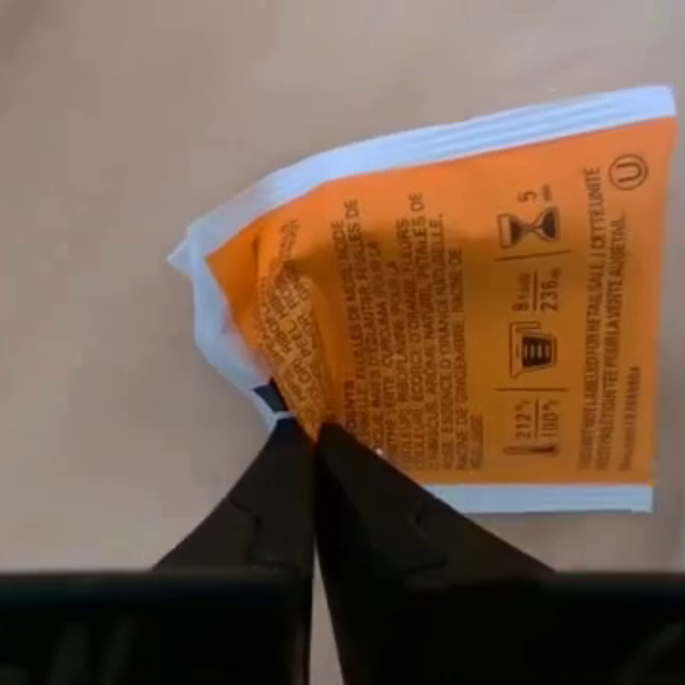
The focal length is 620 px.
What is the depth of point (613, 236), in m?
0.09
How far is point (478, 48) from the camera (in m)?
0.09
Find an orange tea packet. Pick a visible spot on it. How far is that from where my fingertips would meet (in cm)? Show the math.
Where the fingertips would meet: at (313, 456), depth ≈ 11.0 cm
Orange tea packet: at (427, 274), depth ≈ 9.0 cm
Forward = object depth - fingertip depth = 9.0 - 11.0 = -2.0 cm
Right of the fingertips ≈ 1.5 cm
Down from the fingertips ≈ -3.0 cm
Total distance = sqrt(forward^2 + right^2 + down^2) = sqrt((-2.0)^2 + 1.5^2 + (-3.0)^2) = 3.9 cm
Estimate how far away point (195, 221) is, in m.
0.10
